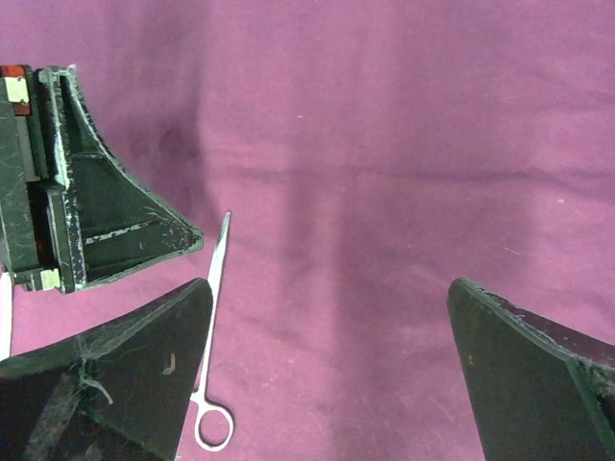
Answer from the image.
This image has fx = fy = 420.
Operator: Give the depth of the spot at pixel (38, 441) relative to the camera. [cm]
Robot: about 6.5 cm
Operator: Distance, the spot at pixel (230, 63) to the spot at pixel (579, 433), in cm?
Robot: about 28.7 cm
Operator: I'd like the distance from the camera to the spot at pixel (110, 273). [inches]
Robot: about 8.4 in
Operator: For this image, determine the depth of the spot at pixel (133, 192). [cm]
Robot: about 22.2 cm
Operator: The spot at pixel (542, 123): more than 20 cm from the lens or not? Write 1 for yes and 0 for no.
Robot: 1
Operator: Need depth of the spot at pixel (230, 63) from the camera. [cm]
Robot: about 29.1 cm
